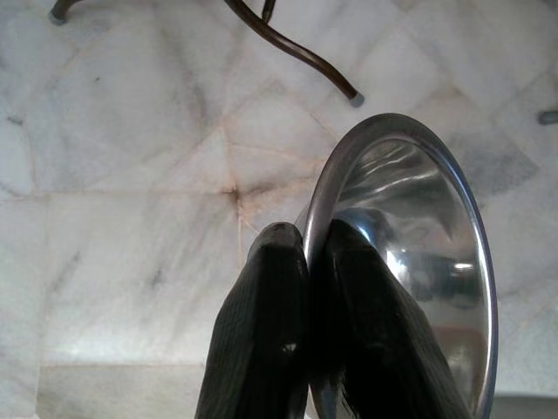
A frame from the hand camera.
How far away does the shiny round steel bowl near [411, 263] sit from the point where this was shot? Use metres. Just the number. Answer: 0.169
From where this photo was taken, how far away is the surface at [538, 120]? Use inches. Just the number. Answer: 30.1
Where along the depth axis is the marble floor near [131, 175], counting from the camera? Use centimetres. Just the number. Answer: 69.3
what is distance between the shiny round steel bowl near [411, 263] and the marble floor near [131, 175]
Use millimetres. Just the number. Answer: 642
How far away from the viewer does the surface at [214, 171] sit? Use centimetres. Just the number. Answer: 69.5
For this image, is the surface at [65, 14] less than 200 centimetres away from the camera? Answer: Yep
